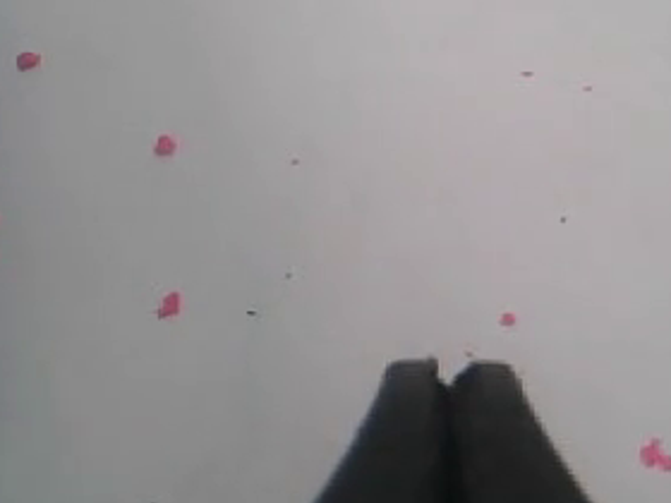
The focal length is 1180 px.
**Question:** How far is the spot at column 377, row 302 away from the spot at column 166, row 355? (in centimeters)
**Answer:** roughly 6 centimeters

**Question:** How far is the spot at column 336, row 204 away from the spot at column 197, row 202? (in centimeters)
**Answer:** roughly 5 centimeters

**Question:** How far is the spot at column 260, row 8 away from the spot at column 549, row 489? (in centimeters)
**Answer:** roughly 37 centimeters

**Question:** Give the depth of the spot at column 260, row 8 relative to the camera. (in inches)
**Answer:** The spot at column 260, row 8 sits about 17 inches away.

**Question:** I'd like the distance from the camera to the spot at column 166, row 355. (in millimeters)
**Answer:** It's about 330 millimeters away.

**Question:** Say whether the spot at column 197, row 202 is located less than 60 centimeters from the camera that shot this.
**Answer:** yes

